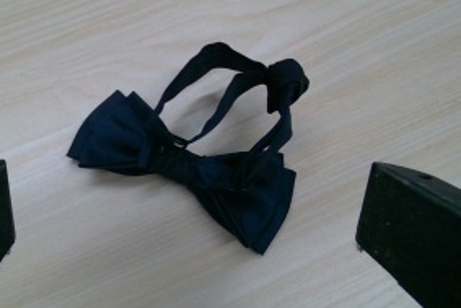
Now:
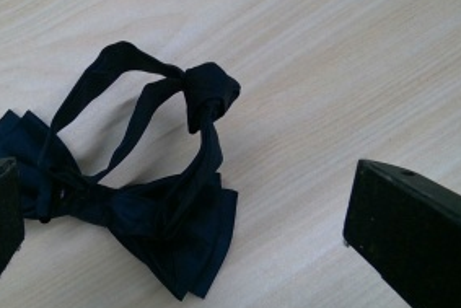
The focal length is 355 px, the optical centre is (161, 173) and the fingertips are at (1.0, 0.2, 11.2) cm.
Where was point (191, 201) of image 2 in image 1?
[262, 168]
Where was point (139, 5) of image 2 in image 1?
[224, 23]
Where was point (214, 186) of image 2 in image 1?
[277, 164]
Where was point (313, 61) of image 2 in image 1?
[364, 78]
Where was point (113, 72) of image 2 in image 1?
[206, 66]
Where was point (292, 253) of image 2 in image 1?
[338, 229]
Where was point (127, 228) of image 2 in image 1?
[208, 184]
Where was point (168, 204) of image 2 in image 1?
[245, 165]
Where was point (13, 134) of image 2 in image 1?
[119, 108]
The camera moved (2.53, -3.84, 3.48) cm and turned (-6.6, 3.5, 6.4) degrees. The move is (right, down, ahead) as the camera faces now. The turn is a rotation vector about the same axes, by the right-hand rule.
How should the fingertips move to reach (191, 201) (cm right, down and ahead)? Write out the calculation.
Same point in image 1: (262, 168)
Lens distortion: small
Without the rotation = (262, 168) rotated by (6.6, -3.5, -6.4) degrees = (236, 117)
Disparity in y = 117 - 201 = -84 px
Pixels from centre = 117 - 173 = -56 px
Depth = (focal length * move down - pixels from centre * move ahead) / disparity = (355 * (-3.84) - (-56) * 3.48) / (-84) = (-1363.2 - (-194.88)) / (-84) = -1168.32 / (-84) = 13.9 cm
Right of the camera = (x - centre x) * depth / focal length = (191 - 161) * 13.9 / 355 = 1.2 cm
Down from the camera = (y - centre y) * depth / focal length = (201 - 173) * 13.9 / 355 = 1.1 cm
From the fingertips = (right, down, depth) - fingertips = (1.2, 1.1, 13.9) - (1.0, 0.2, 11.2) = (0.2, 0.9, 2.7) cm
Between the fingers? no
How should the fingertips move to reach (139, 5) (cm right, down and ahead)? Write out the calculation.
Same point in image 1: (224, 23)
Lens distortion: small
Without the rotation = (224, 23) rotated by (6.6, -3.5, -6.4) degrees = (185, -32)
Disparity in x = 185 - 139 = 46 px
Pixels from centre = 185 - 161 = 24 px
Depth = (focal length * move right - pixels from centre * move ahead) / disparity = (355 * 2.53 - 24 * 3.48) / 46 = (898.15 - 83.52) / 46 = 814.63 / 46 = 17.7 cm
Right of the camera = (x - centre x) * depth / focal length = (139 - 161) * 17.7 / 355 = -1.1 cm
Down from the camera = (y - centre y) * depth / focal length = (5 - 173) * 17.7 / 355 = -8.4 cm
From the fingertips = (right, down, depth) - fingertips = (-1.1, -8.4, 17.7) - (1.0, 0.2, 11.2) = (-2.1, -8.6, 6.5) cm
Between the fingers? no
